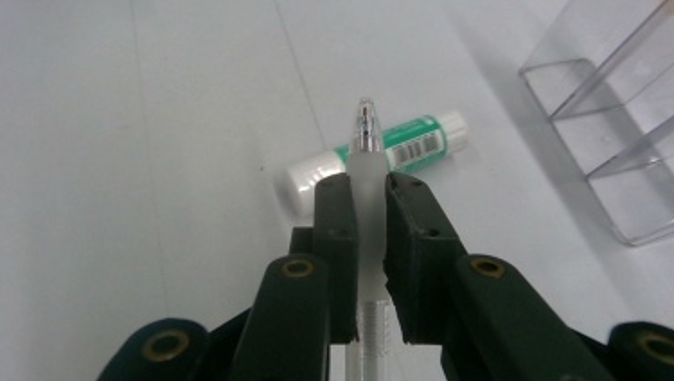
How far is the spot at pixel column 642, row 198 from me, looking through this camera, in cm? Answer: Its depth is about 22.2 cm.
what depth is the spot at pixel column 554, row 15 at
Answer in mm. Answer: It's roughly 283 mm from the lens.
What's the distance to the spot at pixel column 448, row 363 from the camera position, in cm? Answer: Approximately 7.2 cm.
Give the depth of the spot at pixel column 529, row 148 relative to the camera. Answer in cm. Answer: The spot at pixel column 529, row 148 sits about 23.0 cm away.
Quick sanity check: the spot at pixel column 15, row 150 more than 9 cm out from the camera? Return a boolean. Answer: true
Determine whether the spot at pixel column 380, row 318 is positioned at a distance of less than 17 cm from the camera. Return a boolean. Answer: true
